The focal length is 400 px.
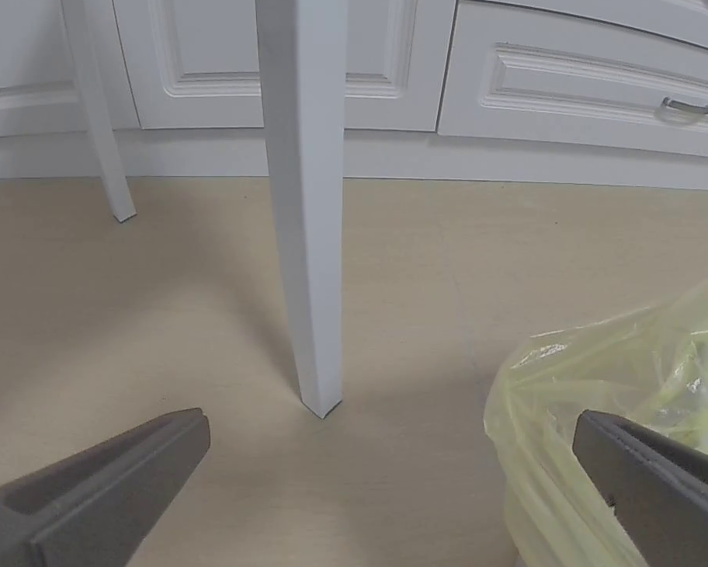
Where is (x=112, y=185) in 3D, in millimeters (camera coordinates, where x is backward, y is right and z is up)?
(-457, -305, 114)

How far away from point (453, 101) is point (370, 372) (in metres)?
0.346

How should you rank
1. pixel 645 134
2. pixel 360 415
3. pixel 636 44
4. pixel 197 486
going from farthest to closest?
pixel 645 134
pixel 636 44
pixel 360 415
pixel 197 486

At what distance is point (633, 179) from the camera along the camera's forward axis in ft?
1.885

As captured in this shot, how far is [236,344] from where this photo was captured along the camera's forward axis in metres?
0.386

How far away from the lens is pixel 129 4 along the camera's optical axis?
0.361 meters

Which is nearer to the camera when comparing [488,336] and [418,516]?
[418,516]

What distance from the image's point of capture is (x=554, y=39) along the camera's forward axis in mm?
398

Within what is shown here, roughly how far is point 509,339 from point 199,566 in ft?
1.112

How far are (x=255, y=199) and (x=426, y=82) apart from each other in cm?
27.3

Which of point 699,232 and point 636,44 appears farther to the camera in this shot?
point 699,232

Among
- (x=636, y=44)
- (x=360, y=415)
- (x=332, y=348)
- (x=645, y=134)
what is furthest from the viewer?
(x=645, y=134)

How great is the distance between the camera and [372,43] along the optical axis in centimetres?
41.2

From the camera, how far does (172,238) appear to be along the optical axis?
0.479 meters

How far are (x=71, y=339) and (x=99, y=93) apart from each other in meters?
0.264

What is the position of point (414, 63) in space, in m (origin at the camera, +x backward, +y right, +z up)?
(-0.431, 0.070, 0.261)

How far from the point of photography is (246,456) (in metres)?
0.317

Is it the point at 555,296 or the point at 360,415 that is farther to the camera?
the point at 555,296

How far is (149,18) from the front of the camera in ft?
1.234

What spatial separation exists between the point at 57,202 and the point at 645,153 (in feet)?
3.018

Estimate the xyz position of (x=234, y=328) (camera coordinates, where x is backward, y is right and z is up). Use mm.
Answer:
(-399, -119, -46)

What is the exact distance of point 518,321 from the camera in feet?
1.348

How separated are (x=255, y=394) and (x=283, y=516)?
10.8cm
